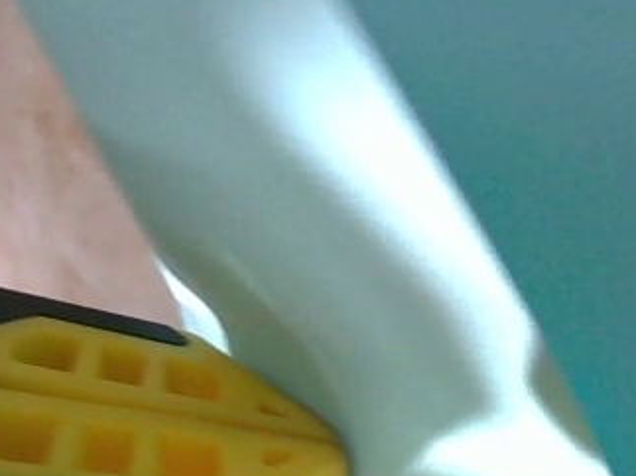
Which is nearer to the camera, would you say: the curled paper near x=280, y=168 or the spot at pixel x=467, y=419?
the spot at pixel x=467, y=419
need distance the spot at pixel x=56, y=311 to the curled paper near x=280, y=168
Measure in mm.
47mm
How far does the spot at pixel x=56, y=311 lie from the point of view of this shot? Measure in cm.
14.1cm
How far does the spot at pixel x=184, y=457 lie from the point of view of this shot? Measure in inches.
4.7in
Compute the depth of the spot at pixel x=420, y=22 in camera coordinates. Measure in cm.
11.1cm
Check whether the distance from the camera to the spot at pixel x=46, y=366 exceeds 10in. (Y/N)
N
